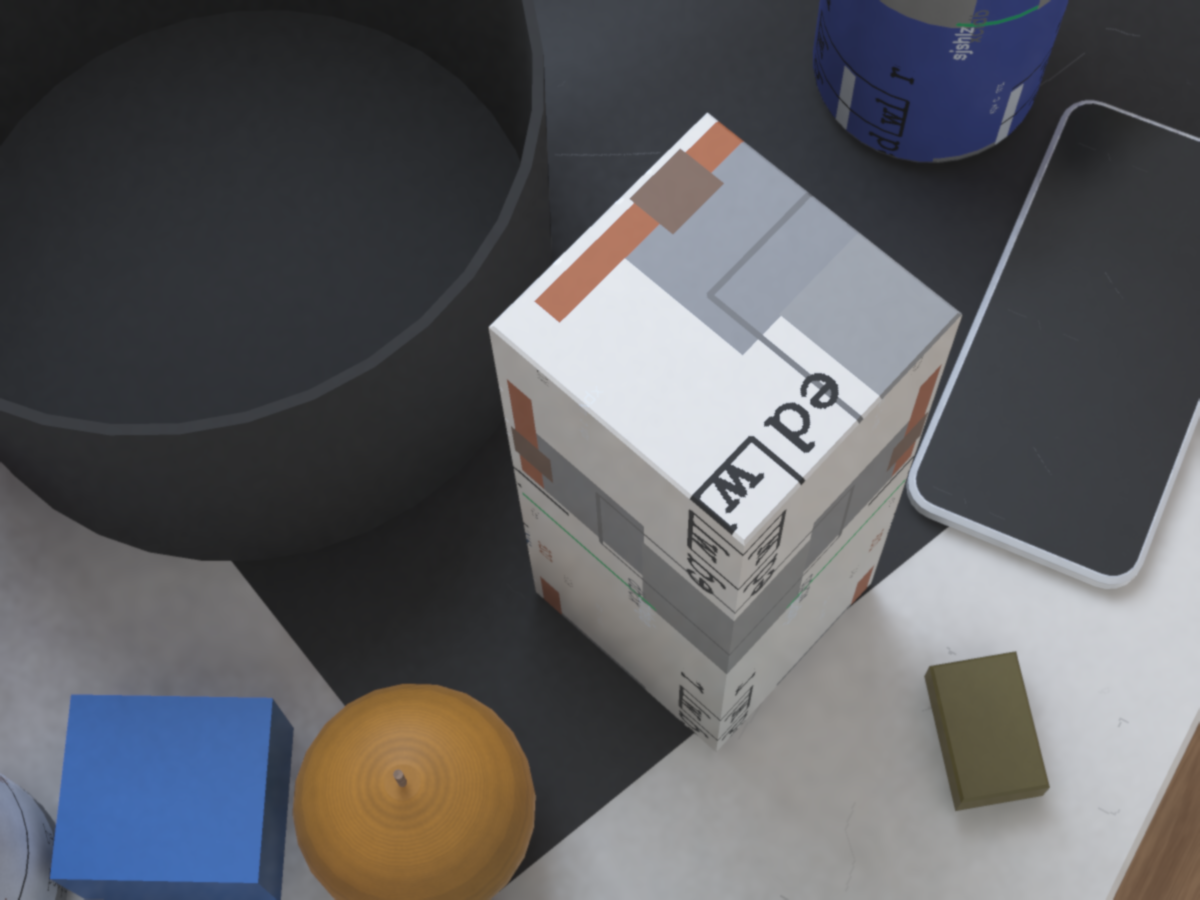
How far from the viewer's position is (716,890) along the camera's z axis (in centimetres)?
59.7

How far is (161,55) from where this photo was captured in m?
0.69

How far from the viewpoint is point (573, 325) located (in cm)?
44.3

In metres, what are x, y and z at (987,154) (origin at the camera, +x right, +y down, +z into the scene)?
(0.125, -0.095, 0.677)

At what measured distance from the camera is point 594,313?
44.4cm

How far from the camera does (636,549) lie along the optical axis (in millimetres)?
496

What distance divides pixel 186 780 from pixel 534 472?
0.14m

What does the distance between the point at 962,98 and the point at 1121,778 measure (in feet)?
0.68

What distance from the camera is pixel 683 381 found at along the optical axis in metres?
0.44

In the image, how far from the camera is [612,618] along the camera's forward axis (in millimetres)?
575

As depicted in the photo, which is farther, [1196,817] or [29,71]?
[1196,817]

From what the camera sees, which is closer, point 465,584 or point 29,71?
point 465,584

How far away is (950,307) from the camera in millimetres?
443

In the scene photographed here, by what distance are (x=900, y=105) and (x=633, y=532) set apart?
218 mm

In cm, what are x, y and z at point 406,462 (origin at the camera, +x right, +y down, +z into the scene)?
(-5.6, 0.4, 60.3)

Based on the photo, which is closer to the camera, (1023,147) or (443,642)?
(443,642)

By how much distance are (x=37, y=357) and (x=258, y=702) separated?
0.485 ft

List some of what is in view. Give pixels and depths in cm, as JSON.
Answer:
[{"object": "box", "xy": [715, 423], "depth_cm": 43.5}, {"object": "block", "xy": [173, 798], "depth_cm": 57.2}]
